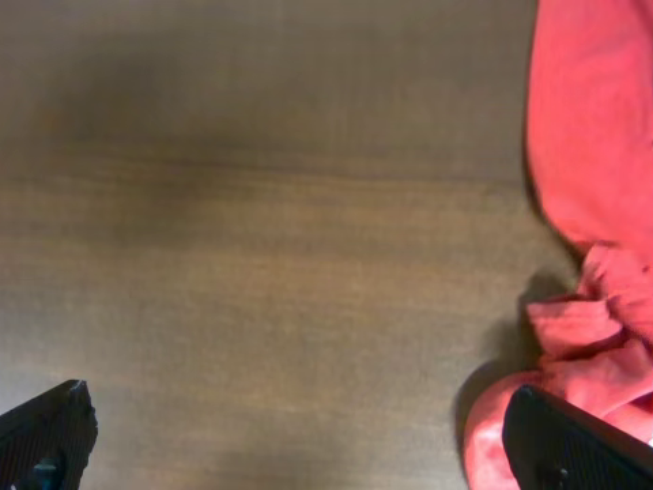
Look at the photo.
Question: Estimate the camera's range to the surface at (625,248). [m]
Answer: Estimated at 0.318 meters.

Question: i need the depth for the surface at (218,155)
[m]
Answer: Depth: 0.390 meters.

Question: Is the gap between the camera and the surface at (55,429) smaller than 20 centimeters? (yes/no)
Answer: Yes

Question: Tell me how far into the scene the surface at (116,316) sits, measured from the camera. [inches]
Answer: It's about 14.1 inches away.

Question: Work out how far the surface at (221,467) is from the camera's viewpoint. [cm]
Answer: It's roughly 32.2 centimeters from the lens.

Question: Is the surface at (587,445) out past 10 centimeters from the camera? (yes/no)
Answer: No

